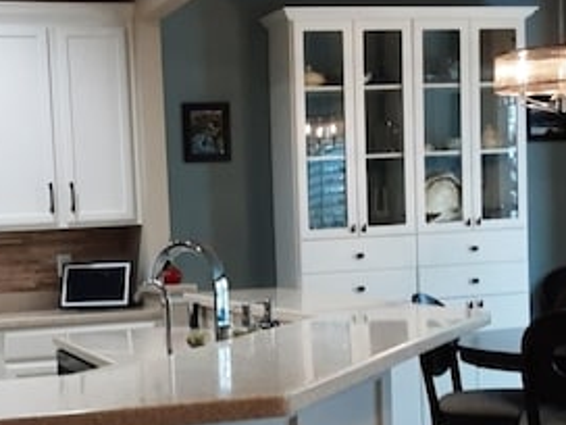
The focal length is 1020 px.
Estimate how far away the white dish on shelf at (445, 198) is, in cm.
558.2
